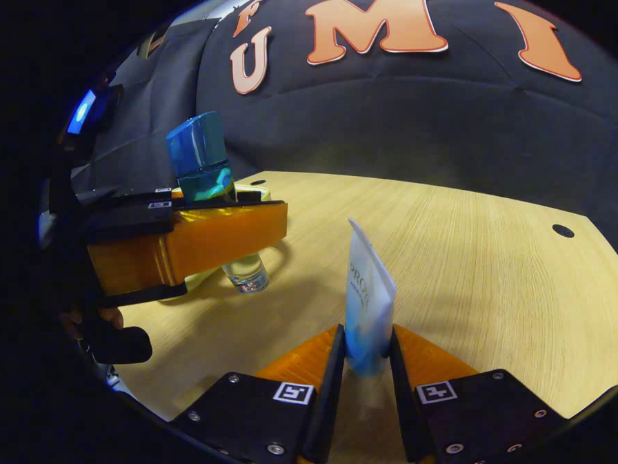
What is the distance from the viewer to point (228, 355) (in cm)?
18.4

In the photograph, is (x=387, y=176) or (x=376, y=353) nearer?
(x=376, y=353)

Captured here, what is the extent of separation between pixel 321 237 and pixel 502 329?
29.5 centimetres

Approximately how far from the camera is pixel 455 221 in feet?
1.070

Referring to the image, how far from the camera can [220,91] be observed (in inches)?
28.05

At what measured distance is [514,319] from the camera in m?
0.138

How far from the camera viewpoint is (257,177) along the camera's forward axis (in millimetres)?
800

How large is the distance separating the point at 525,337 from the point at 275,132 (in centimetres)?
81.4

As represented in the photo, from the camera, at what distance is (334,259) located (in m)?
0.301

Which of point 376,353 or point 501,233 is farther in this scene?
point 501,233

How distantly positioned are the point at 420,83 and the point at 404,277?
446mm

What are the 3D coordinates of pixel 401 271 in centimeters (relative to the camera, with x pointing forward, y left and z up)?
(25.4, -11.3, -5.7)

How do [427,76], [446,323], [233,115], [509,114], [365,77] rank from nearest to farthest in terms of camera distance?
[446,323]
[509,114]
[427,76]
[365,77]
[233,115]

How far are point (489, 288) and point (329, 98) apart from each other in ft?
1.920

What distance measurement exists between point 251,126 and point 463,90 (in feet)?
2.245

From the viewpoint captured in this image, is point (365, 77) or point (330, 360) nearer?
point (330, 360)

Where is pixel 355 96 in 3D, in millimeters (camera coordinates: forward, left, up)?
(438, -89, 375)

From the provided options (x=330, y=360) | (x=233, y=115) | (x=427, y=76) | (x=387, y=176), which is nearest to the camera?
(x=330, y=360)

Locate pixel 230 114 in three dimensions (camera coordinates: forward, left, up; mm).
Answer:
(745, 357, 525)

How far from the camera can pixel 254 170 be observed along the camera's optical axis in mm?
867

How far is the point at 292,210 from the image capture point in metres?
0.473

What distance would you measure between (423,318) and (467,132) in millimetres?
431

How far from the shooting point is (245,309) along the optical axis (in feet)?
0.791
